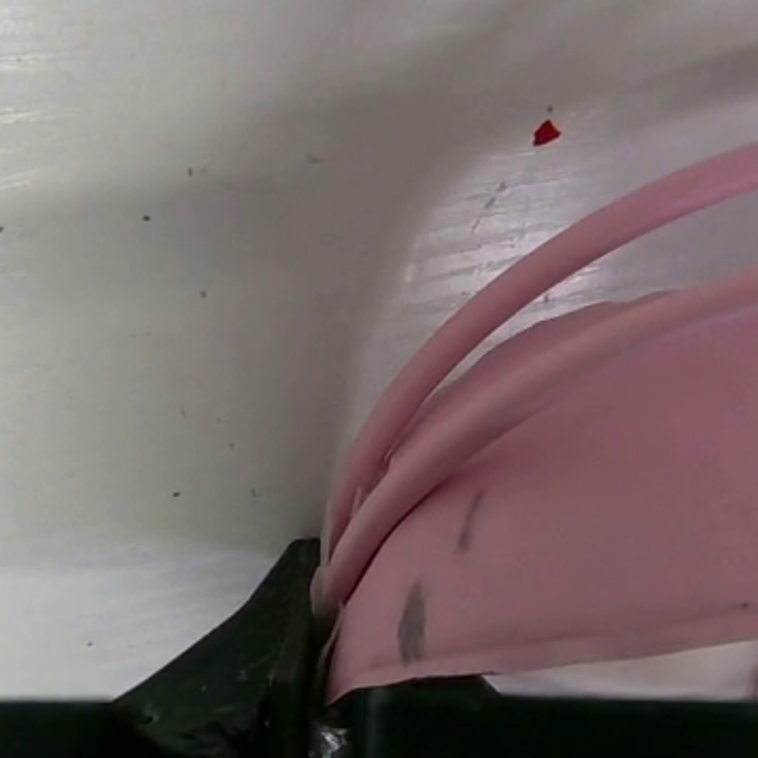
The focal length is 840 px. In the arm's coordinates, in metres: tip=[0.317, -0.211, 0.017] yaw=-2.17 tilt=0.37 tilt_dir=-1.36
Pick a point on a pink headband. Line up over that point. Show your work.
Pink headband: pixel (699, 487)
Going straight down, the gripper lands at: (339, 546)
Offset right in the image ≈ 0.024 m
Offset up in the image ≈ 0.052 m
Image right, in the arm's axes = (cos(yaw), sin(yaw)) = (cos(-2.17), sin(-2.17)) = (-0.564, -0.826)
Image up, in the arm's axes = (-sin(yaw), cos(yaw)) = (0.826, -0.564)
Move = offset right × image right + offset up × image up = 0.024 × (-0.564, -0.826) + 0.052 × (0.826, -0.564) = (0.029, -0.049) m
Goal = tip + move = (0.317, -0.211) + (0.029, -0.049) = (0.346, -0.260) m
Length of the move = √(0.029² + (-0.049)²) = 0.057 m
Lined up already (within 0.02 m)? 0.057 ≥ 0.02, so no
